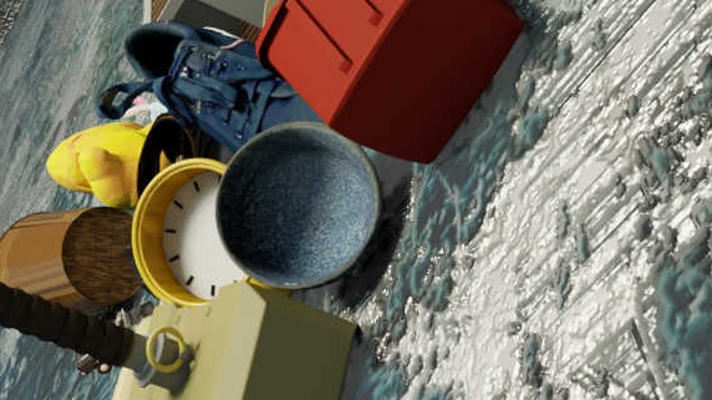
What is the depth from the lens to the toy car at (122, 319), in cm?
108.1
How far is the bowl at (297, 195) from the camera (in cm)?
77.8
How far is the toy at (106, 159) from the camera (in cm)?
128.8
